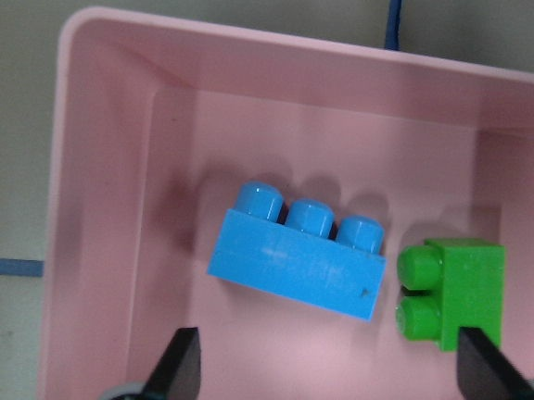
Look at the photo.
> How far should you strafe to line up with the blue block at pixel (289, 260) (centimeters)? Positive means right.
-1.8
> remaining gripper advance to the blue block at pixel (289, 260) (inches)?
3.1
